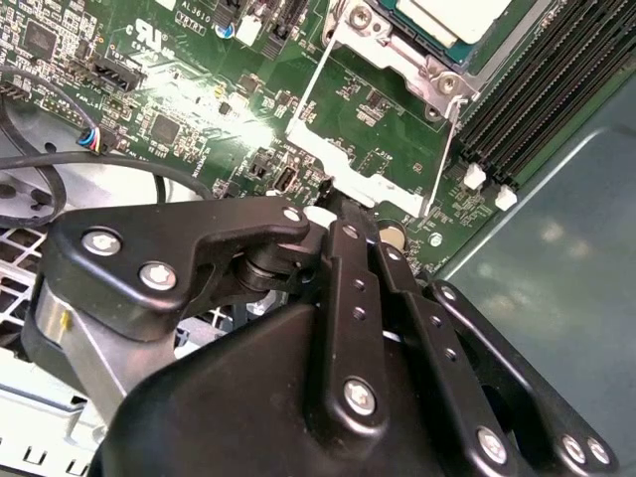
Figure out the depth difference between the surface at (x=171, y=19) and the closer surface at (x=170, y=328)
1: 8.6 cm
2: 14.3 cm
3: 5.2 cm
1
Find the distance between the surface at (x=131, y=246) and the camera.
1: 4.6 cm
2: 2.8 cm
3: 7.5 cm
3
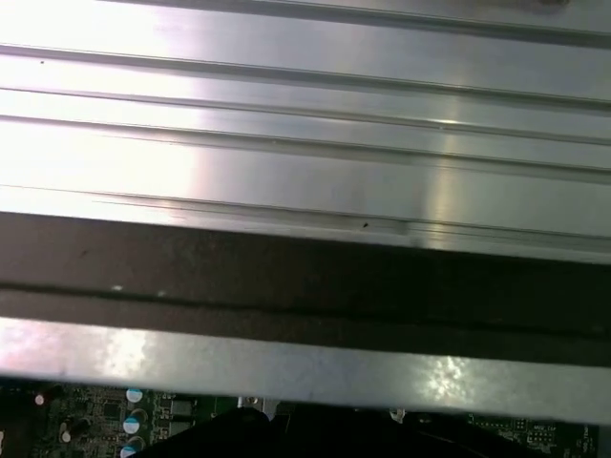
Find the distance between the surface at (x=434, y=170) and the camera.
1: 10.8 cm
2: 21.3 cm
3: 5.5 cm
2
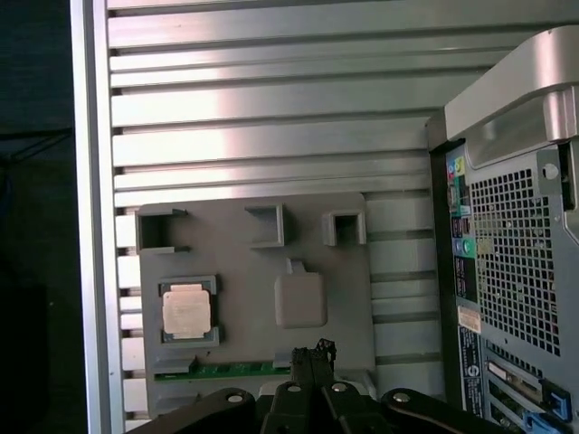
Find the distance between the surface at (x=233, y=259) and the camera.
1: 16.8 cm
2: 8.3 cm
3: 34.2 cm
4: 4.1 cm
3
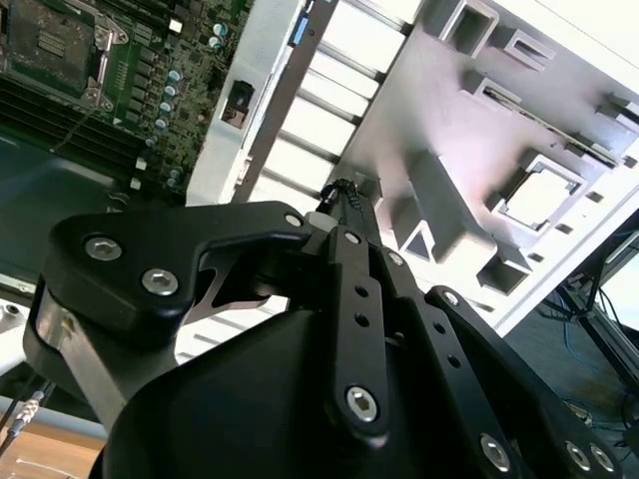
Find the distance between the surface at (x=482, y=260) and the camera.
1: 7.9 cm
2: 23.8 cm
3: 41.3 cm
4: 13.7 cm
2
